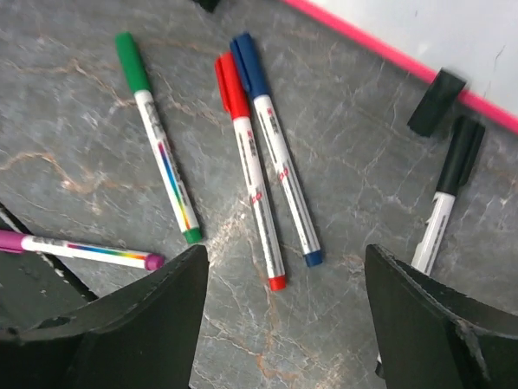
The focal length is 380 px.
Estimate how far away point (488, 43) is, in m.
0.16
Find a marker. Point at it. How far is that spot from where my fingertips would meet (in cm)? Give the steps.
Where the fingertips would meet: at (287, 252), depth: about 14.9 cm
Marker: at (242, 43), depth: about 21.5 cm
Forward = object depth - fingertip depth = 21.5 - 14.9 = 6.6 cm
Right of the fingertips: about -2.7 cm
Down from the fingertips: about -11.3 cm
Distance = sqrt(forward^2 + right^2 + down^2) = sqrt(6.6^2 + (-2.7)^2 + (-11.3)^2) = 13.4 cm
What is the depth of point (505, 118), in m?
0.17
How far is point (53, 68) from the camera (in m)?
0.26
